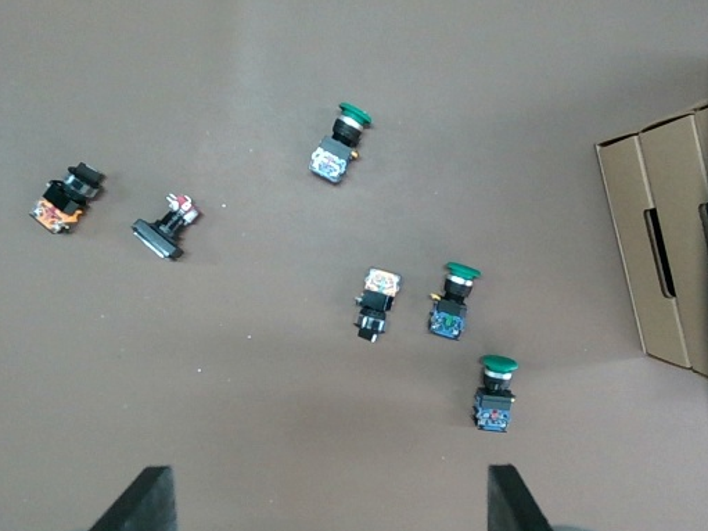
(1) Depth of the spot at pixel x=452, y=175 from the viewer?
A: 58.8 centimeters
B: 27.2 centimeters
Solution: A: 58.8 centimeters
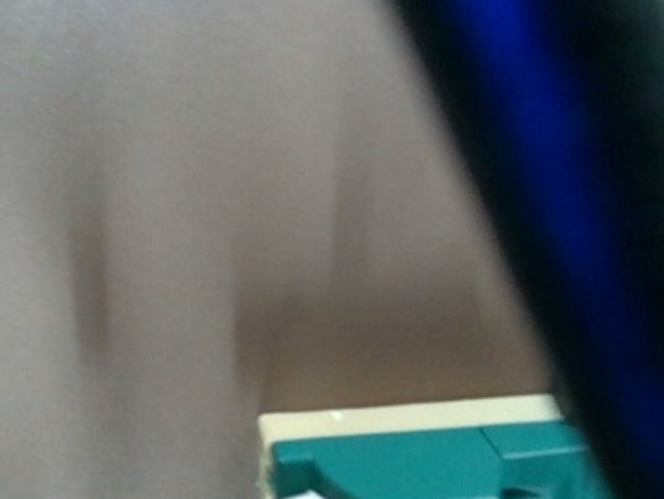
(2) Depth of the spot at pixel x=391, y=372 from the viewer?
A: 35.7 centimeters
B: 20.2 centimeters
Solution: B: 20.2 centimeters
